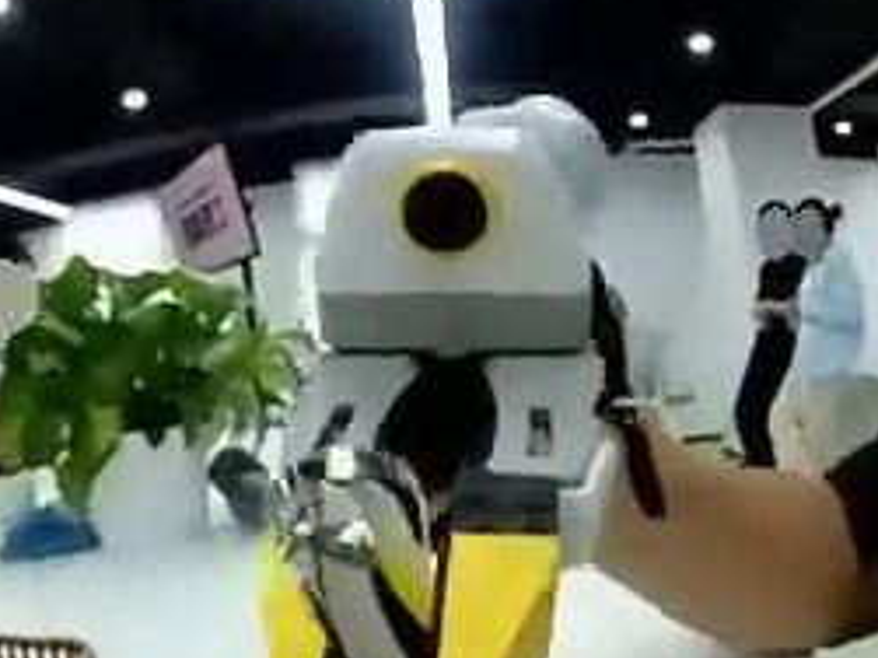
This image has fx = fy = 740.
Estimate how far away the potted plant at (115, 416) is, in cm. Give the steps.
Real size: about 25.8 cm
Opposite edges: (62, 496), (207, 281)
Size in pixels = sqrt((207 - 62)^2 + (496 - 281)^2) = 259 px
Depth = focal length * real size / size in pixels = 740 * 25.8 / 259 = 73.7 cm
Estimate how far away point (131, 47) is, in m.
3.19
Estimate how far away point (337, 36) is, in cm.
338.7
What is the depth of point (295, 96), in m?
4.12
